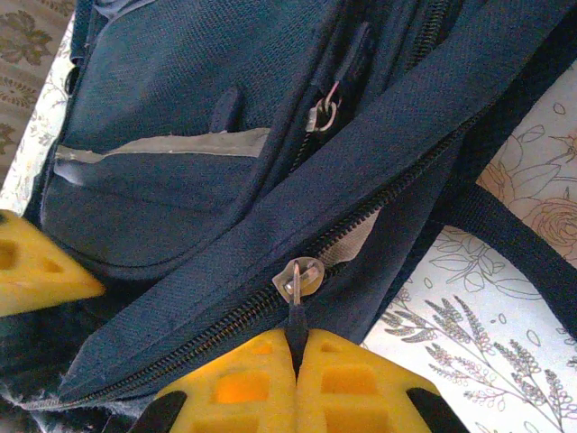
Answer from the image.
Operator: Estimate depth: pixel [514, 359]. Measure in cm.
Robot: About 15.2 cm.
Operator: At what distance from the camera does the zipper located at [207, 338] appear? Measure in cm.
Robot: About 9.8 cm.
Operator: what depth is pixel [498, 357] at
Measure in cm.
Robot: About 15.5 cm.
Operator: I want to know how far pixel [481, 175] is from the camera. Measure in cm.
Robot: About 16.8 cm.
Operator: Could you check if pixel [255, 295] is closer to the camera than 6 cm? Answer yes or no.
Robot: No.
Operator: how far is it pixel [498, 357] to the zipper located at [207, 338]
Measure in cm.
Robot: About 13.2 cm.
